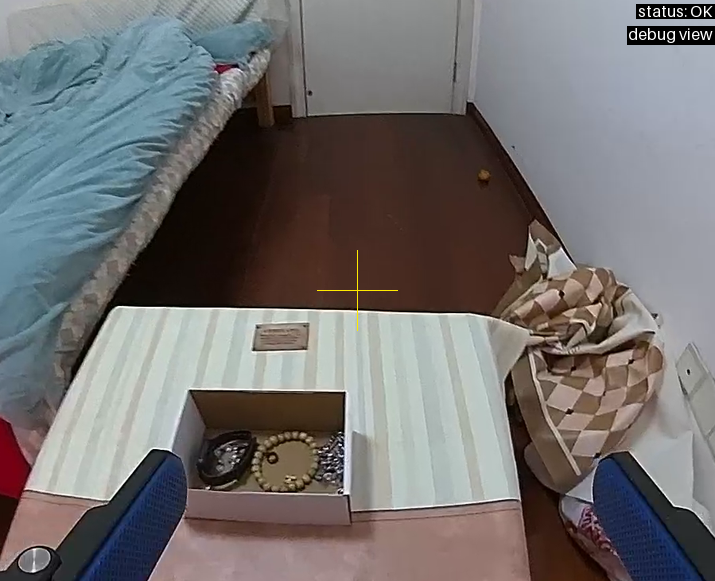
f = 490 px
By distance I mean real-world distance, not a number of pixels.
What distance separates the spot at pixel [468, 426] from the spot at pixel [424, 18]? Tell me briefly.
Roughly 7.4 ft.
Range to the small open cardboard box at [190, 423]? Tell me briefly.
Roughly 1.6 ft from the viewpoint.
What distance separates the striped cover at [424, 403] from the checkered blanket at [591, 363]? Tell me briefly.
Just about 1.7 ft.
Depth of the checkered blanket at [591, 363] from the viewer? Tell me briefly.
Roughly 2.9 ft from the viewpoint.
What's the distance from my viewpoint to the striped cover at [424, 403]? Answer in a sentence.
The camera is 1.8 ft from the striped cover at [424, 403].
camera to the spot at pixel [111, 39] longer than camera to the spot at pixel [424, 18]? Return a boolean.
False
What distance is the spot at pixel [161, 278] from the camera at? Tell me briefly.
Around 4.9 ft.
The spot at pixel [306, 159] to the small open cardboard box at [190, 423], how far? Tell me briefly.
Best guess: 5.8 ft.
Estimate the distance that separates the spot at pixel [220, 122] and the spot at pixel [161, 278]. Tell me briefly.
About 1.7 ft.
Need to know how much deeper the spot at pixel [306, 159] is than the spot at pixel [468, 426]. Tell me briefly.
5.2 ft farther.
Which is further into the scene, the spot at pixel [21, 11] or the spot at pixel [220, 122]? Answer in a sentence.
The farther one is the spot at pixel [21, 11].
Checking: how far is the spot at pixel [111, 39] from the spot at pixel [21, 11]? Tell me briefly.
3.0 ft or so.
